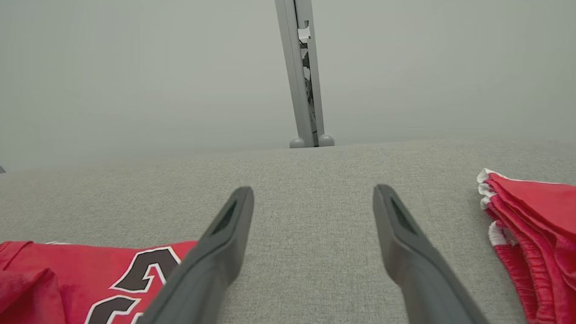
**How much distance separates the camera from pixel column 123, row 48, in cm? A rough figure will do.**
71

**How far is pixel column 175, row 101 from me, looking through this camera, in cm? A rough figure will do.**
76

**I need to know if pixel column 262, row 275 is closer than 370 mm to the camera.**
yep

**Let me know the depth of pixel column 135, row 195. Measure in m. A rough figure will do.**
0.40

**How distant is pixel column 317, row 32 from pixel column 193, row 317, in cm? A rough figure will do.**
65

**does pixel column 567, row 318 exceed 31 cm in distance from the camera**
nope

